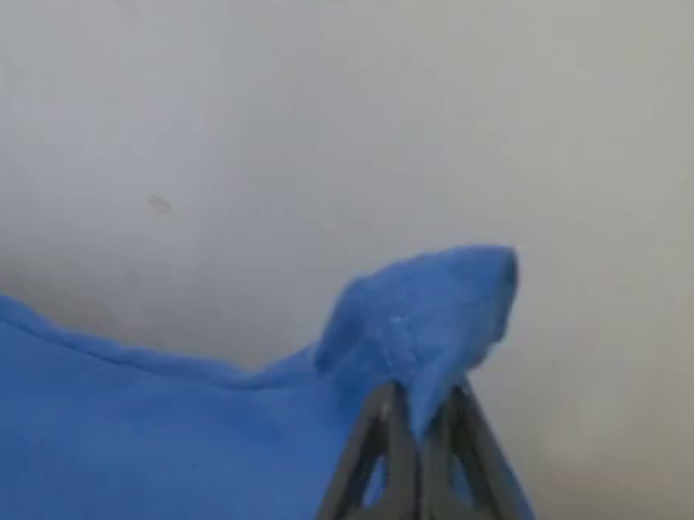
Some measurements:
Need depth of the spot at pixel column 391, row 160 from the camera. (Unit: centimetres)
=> Around 30 centimetres.
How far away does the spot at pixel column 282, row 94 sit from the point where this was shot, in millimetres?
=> Around 295 millimetres.
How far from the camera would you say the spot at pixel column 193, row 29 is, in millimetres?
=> Around 290 millimetres.
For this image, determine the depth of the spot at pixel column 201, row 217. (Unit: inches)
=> Around 14 inches.
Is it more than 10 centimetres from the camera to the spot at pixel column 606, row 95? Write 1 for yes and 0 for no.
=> 1
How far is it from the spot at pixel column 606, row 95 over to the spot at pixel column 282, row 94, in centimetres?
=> Around 12 centimetres.
